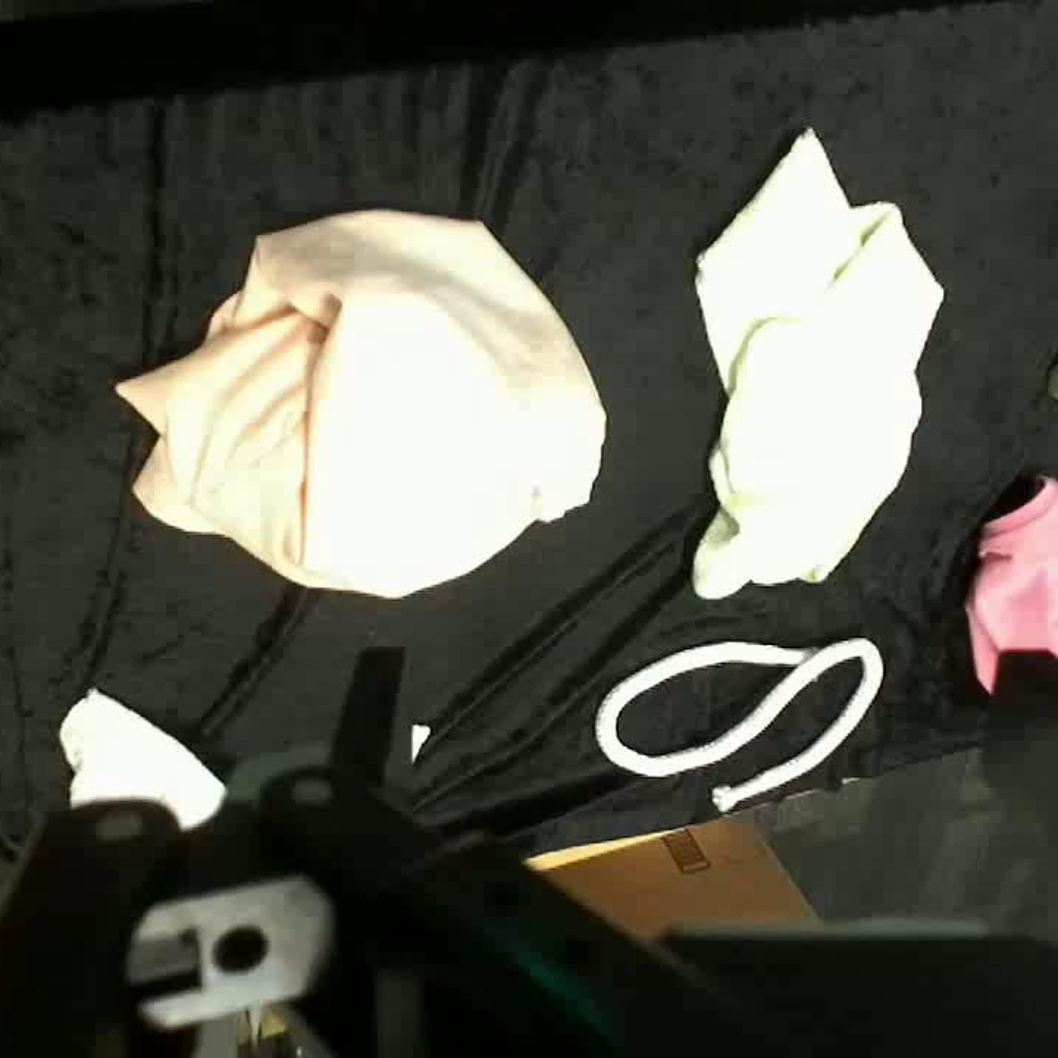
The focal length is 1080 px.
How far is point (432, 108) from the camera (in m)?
0.53
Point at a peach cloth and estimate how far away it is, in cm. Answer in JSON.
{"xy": [373, 416], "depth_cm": 52.5}
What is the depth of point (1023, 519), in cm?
79.0
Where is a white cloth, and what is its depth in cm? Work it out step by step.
Pixel: (819, 288)
Opposite edges: (718, 364), (916, 366)
Apparent span = √((916 − 718)² + (366 − 364)²) = 198 px
Actual span ≈ 11.5 cm
Distance = focal length × actual span / apparent span = 1080 × 11.5 / 198 = 62.7 cm
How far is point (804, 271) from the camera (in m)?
0.60
